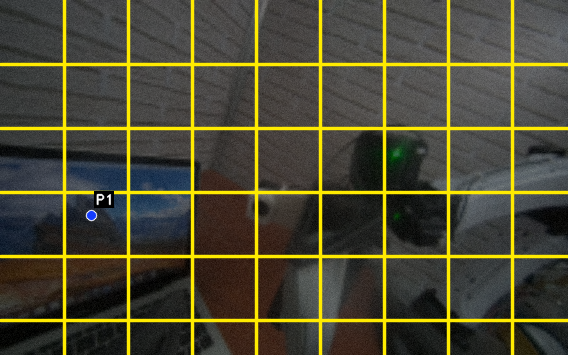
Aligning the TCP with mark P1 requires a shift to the left.
